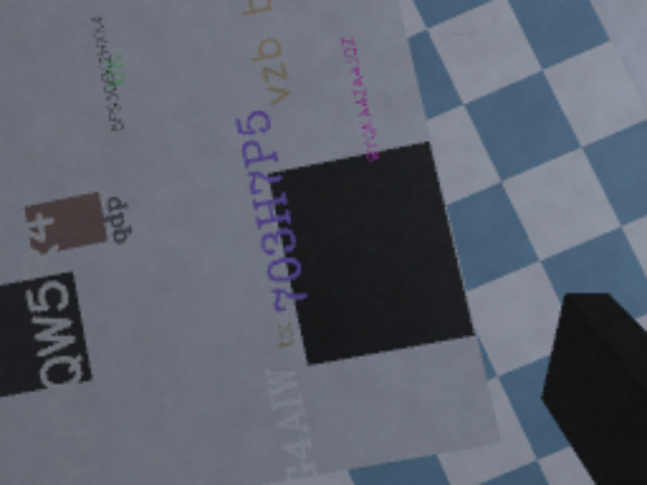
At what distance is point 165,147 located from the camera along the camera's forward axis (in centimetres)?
26.8

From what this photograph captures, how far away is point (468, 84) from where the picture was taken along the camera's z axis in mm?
278

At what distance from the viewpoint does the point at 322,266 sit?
0.27 meters

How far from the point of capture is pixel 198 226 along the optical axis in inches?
10.60

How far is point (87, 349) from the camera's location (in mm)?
266
